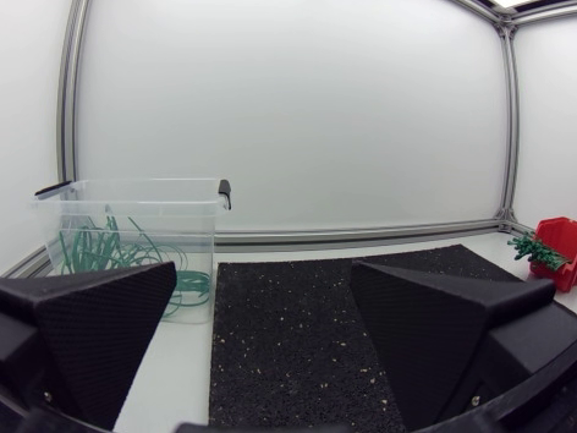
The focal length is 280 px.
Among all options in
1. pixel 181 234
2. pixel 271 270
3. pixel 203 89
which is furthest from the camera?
pixel 203 89

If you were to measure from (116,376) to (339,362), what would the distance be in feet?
0.876

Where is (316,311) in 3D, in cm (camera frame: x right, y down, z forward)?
(4.1, 13.5, 37.8)

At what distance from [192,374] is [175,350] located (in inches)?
1.93

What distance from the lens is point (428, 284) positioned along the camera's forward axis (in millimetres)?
68

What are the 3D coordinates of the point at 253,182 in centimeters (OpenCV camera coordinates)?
(-7.8, -7.5, 61.5)

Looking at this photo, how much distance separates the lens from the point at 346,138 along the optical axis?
63.0 centimetres

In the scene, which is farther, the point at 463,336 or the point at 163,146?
the point at 163,146

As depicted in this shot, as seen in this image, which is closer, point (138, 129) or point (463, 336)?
point (463, 336)

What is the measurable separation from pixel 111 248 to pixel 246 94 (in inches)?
16.78

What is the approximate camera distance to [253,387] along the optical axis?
0.782 feet

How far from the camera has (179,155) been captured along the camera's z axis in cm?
56.3

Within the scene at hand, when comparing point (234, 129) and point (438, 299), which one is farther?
point (234, 129)

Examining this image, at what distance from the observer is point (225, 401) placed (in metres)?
0.214

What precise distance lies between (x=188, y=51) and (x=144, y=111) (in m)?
0.166

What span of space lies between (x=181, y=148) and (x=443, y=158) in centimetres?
70.1

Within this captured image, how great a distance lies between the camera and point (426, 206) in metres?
0.734

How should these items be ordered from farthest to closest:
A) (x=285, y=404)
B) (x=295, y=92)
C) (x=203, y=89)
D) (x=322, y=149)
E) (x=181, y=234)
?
(x=322, y=149) → (x=295, y=92) → (x=203, y=89) → (x=181, y=234) → (x=285, y=404)

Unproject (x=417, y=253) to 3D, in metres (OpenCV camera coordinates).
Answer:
(0.297, 0.089, 0.587)

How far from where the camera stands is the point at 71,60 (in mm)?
397

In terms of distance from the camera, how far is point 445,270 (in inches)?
19.59

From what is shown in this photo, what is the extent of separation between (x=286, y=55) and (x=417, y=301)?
0.611 m

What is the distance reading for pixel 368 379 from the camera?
0.250 m
